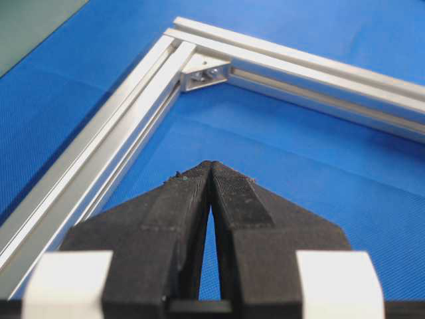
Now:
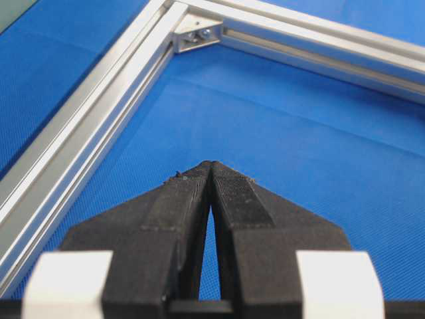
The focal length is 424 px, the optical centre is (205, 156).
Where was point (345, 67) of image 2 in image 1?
[355, 109]
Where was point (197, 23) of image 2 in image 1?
[205, 63]
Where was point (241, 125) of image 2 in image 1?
[248, 166]
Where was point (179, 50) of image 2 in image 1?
[186, 89]
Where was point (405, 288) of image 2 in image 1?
out of view
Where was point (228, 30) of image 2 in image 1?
[235, 69]
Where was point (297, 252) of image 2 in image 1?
on the gripper
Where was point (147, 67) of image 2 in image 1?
[155, 106]
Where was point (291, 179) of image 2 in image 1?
hidden
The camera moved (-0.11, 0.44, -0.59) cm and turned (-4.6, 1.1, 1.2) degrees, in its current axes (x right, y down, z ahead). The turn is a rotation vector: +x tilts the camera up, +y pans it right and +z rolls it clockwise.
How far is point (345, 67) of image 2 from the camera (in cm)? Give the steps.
Same point in image 1: (355, 109)
Lens distortion: small
Without the rotation = (355, 109) rotated by (4.6, -1.1, -1.2) degrees = (346, 72)
Shift in y = 72 − 67 = 5 px, too small to triangulate
Estimated depth ≈ 30.1 cm
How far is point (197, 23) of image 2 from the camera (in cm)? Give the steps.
Same point in image 1: (205, 63)
Lens distortion: small
Without the rotation = (205, 63) rotated by (4.6, -1.1, -1.2) degrees = (194, 27)
Shift in y = 27 − 23 = 4 px, too small to triangulate
Estimated depth ≈ 31.0 cm
